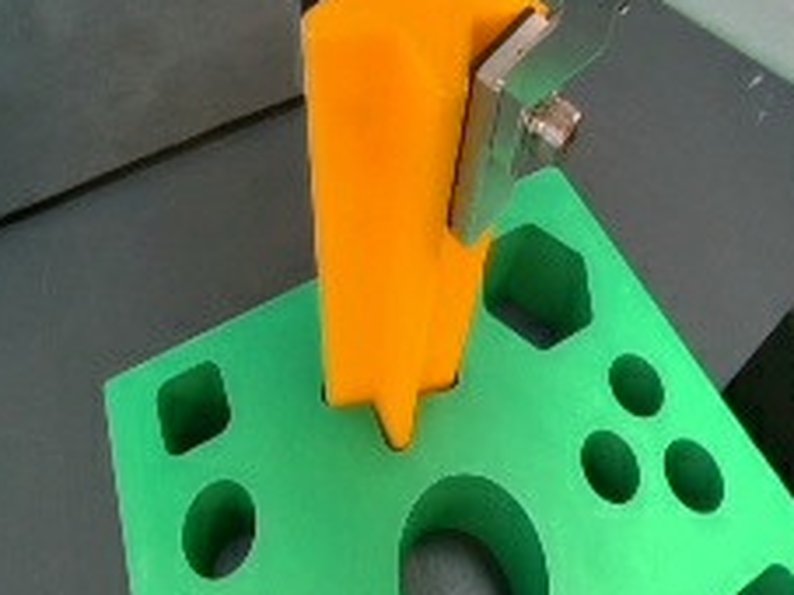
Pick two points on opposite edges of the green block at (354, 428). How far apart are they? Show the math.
Real span: about 25.4 cm
Edges: (110, 428), (739, 428)
Apparent span = 739 - 110 = 629 px
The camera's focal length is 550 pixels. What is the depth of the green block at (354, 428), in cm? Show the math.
Distance = focal length * real span / apparent span = 550 * 25.4 / 629 = 22.2 cm
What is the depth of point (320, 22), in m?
0.116
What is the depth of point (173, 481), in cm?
21.0
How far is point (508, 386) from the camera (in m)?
0.229
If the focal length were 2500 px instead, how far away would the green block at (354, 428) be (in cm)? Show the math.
Distance = focal length * real span / apparent span = 2500 * 25.4 / 629 = 101.0 cm
